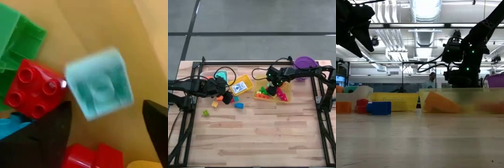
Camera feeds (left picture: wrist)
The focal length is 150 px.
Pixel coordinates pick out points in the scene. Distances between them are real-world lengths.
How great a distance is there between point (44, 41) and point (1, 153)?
0.297 feet

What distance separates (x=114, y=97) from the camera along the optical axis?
0.09 m

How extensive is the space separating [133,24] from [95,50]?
34mm

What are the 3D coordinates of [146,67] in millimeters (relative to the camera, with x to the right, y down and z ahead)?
(47, -13, 110)

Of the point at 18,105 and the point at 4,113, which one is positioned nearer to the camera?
the point at 18,105

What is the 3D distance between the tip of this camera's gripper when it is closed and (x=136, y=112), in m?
0.02

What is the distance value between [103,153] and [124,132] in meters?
0.02

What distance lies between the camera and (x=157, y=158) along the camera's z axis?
0.11m

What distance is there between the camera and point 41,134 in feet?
0.21

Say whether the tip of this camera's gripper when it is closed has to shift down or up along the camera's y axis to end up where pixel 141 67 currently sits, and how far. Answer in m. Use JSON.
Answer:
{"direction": "up", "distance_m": 0.030}

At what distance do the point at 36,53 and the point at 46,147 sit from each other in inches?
2.64

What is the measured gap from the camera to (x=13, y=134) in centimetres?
6.6

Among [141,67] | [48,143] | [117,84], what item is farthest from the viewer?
[141,67]

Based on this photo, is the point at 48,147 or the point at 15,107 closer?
the point at 48,147

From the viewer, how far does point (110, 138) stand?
11.7cm

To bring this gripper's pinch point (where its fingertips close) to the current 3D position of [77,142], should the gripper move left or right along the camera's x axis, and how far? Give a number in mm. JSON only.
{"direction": "left", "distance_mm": 25}

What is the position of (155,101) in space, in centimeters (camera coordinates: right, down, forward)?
(5.4, 1.3, 11.1)

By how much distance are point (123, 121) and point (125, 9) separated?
83 mm

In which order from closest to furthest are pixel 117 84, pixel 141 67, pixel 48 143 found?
1. pixel 48 143
2. pixel 117 84
3. pixel 141 67

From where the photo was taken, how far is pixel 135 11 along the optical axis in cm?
10.8

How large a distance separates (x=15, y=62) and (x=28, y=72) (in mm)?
14

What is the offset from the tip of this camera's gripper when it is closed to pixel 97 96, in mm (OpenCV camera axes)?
(-11, -11, -16)

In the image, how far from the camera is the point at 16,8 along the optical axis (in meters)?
0.12

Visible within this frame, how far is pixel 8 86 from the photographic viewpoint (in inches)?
4.03

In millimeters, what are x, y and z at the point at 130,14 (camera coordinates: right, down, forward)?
(34, -51, 109)

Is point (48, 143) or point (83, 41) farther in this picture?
point (83, 41)

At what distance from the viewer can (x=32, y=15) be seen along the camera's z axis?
0.12 metres
